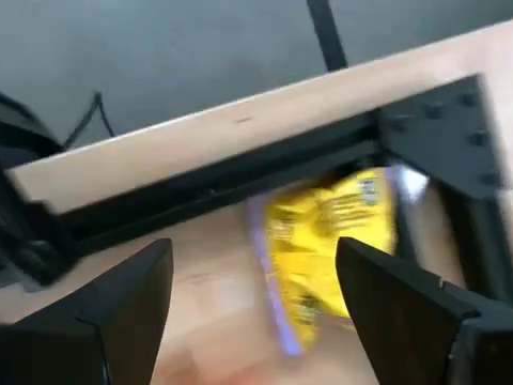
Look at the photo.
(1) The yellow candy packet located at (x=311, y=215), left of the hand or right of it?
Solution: right
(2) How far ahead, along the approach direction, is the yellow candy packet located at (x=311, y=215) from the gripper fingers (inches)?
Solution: 2.0 in
